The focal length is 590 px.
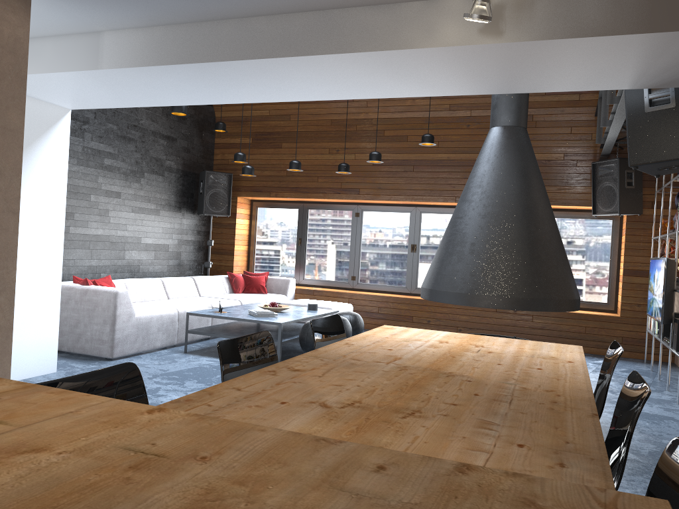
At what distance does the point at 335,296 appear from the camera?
359 inches

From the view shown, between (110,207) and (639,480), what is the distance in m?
6.74

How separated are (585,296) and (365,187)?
354 centimetres

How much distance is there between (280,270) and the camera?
9969mm

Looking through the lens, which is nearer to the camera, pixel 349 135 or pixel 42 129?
pixel 42 129

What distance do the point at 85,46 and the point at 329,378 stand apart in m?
2.90

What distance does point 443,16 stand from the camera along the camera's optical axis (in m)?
2.96

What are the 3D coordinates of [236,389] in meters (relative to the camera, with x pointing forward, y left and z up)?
(1.91, 0.33, -0.44)

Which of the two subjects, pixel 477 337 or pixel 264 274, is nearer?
pixel 477 337

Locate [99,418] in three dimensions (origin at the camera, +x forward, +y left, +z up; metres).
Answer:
(0.87, 0.36, -0.24)

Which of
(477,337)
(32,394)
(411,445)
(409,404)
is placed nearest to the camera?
(32,394)

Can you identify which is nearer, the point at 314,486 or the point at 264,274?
the point at 314,486

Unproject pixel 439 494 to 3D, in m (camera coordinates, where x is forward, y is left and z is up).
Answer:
(0.67, -0.11, -0.27)

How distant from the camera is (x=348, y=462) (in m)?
0.75

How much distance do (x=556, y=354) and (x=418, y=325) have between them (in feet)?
18.5

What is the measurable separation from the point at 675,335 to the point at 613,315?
7.46 feet

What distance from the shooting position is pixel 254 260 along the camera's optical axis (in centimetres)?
1015

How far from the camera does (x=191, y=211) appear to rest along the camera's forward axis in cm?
942

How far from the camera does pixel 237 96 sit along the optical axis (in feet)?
13.8

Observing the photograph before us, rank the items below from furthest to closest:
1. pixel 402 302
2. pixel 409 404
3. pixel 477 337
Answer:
pixel 402 302 > pixel 477 337 > pixel 409 404

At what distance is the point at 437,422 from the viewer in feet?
5.48

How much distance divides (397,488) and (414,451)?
2.54ft

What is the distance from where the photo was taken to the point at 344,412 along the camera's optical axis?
5.62 feet
